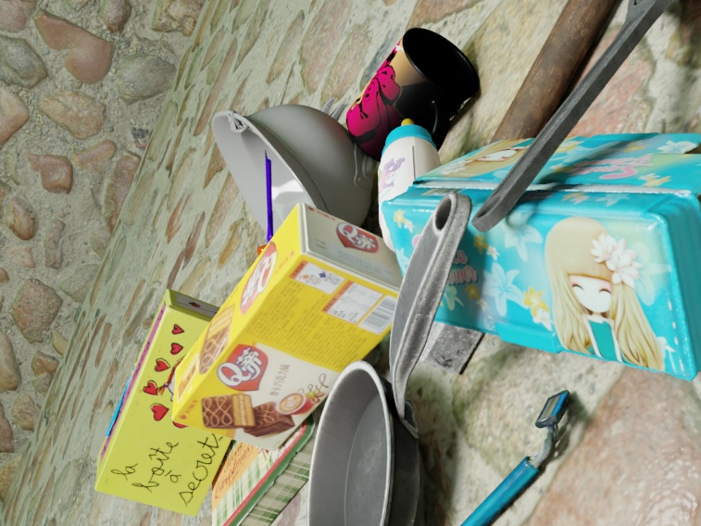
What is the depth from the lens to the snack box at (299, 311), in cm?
72.0
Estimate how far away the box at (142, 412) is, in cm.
91.3
